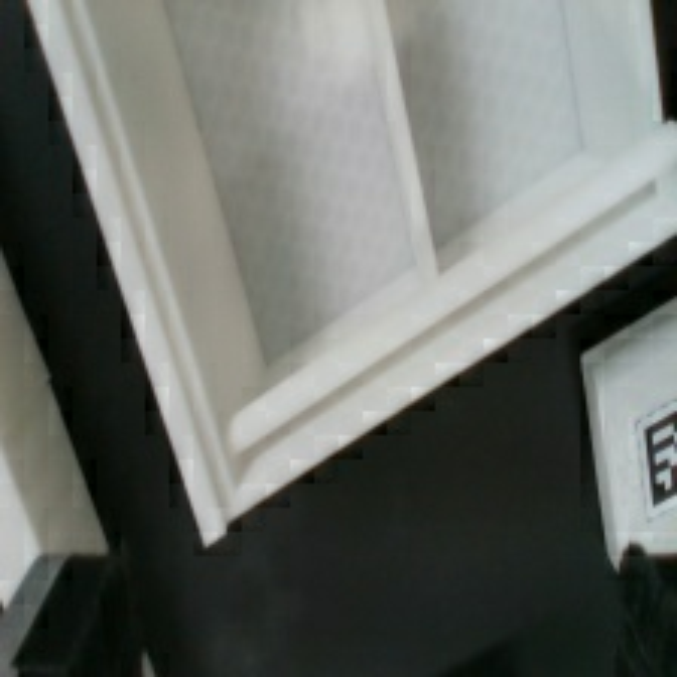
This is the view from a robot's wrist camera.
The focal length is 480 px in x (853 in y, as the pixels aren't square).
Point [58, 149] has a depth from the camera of 17.1 cm.
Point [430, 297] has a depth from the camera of 12.6 cm.
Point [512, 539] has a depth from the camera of 19.9 cm.
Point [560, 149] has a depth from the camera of 17.0 cm.
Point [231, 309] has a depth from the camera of 15.9 cm.
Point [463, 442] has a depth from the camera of 19.1 cm.
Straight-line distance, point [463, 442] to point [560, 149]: 7.1 cm.
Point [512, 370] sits 18.5 cm from the camera.
